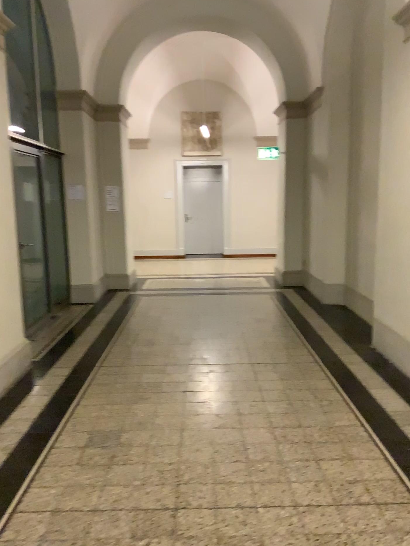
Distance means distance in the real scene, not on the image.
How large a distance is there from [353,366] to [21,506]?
9.41ft

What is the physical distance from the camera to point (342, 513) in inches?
90.2

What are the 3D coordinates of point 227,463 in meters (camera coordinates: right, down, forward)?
(0.13, 1.11, 2.73)

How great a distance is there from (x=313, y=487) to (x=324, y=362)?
75.0 inches

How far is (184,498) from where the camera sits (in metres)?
2.43

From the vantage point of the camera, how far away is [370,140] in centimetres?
461

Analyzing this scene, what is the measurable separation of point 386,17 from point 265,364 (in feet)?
11.1

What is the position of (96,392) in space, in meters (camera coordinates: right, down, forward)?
(-0.86, 0.95, 3.72)

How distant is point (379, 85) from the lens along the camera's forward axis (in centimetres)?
439

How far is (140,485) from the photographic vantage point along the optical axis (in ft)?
8.33

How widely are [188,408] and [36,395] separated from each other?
1.25m

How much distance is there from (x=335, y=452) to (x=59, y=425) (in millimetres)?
1809

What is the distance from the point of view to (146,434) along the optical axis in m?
3.06

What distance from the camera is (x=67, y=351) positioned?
4.75 meters

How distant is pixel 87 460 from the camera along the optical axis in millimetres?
2763

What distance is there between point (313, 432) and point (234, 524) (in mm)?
1022

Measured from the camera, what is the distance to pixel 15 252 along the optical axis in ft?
12.7

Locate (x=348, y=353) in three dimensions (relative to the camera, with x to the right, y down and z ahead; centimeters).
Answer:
(138, 77, 448)
